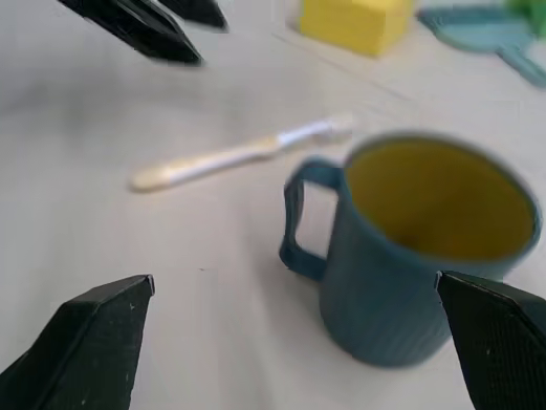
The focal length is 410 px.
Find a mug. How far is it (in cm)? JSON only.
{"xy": [393, 249], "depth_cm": 14.9}
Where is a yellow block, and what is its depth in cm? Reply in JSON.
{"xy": [365, 26], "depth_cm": 42.7}
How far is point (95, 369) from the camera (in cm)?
6.9
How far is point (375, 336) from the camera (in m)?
0.193
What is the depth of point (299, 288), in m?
0.239
